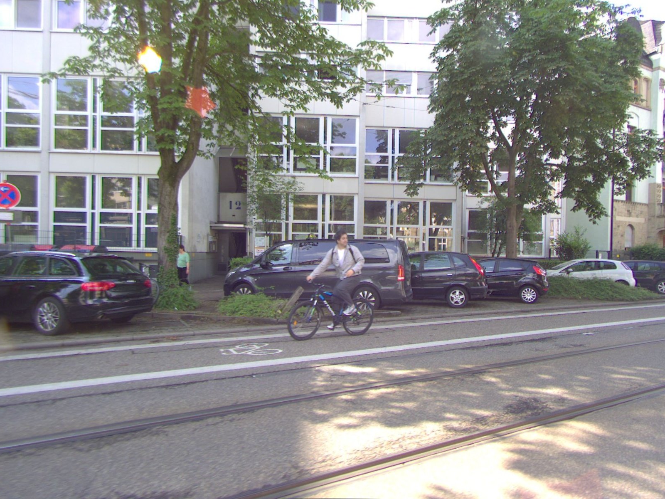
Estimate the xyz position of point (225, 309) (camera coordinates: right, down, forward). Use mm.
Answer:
(-2389, 1276, 9106)

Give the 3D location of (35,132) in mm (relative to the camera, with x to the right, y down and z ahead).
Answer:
(-11683, -4417, 16104)

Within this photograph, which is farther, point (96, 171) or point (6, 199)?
point (96, 171)

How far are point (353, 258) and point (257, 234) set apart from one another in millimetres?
13664

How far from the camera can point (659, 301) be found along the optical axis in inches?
541

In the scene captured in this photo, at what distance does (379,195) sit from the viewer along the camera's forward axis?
72.8ft

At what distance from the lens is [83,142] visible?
52.6 ft

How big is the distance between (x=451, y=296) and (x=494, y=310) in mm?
1207

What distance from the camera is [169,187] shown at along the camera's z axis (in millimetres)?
10181

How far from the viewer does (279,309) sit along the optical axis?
882 centimetres

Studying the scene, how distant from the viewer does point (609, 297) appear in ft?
46.5

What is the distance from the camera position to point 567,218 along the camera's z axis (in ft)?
104

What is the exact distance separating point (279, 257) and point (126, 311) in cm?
555

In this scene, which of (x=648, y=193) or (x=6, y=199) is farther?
(x=648, y=193)

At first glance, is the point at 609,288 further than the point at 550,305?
Yes

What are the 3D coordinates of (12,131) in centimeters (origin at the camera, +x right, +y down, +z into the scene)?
(-1326, -471, 1695)

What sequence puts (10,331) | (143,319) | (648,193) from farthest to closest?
(648,193), (143,319), (10,331)

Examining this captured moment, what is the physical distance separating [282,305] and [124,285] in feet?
10.1

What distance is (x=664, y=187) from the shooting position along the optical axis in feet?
108

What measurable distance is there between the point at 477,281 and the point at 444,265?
40.2 inches

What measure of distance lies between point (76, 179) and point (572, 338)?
64.2 feet

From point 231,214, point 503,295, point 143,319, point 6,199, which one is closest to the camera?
point 143,319

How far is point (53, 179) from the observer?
53.8ft
